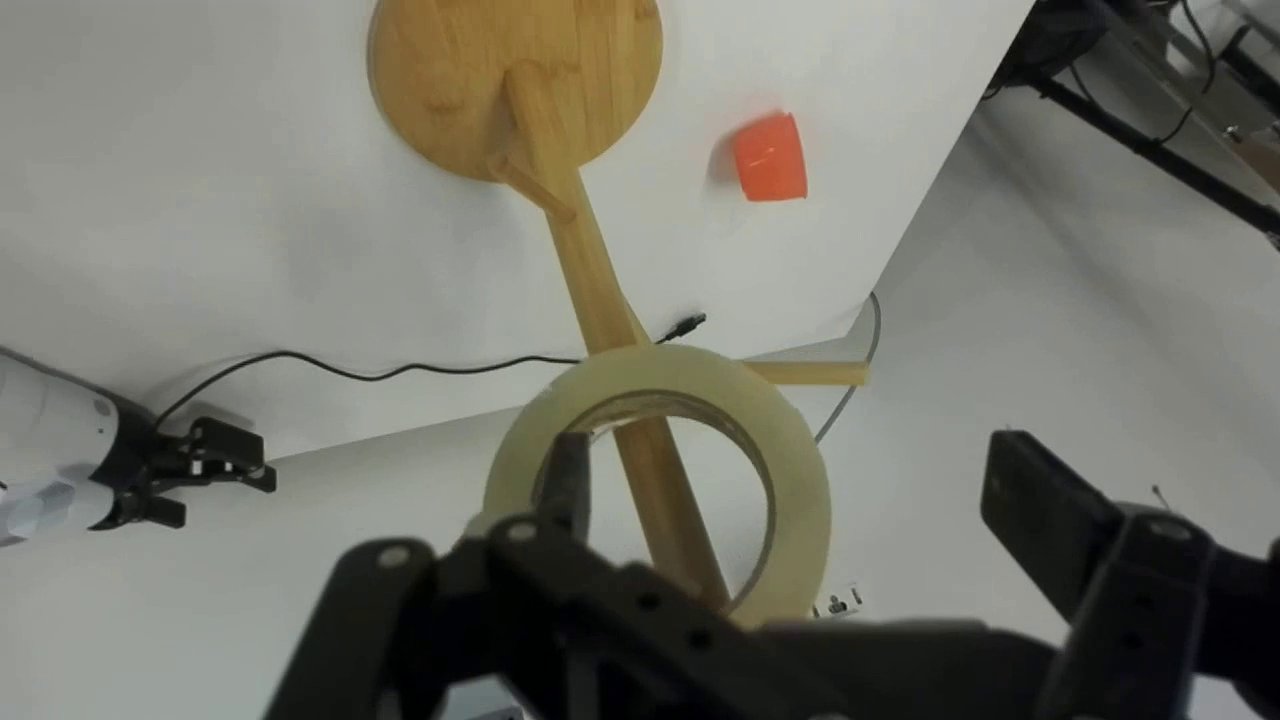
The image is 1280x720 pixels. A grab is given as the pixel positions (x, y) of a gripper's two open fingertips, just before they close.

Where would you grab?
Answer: [[722, 182], [811, 128]]

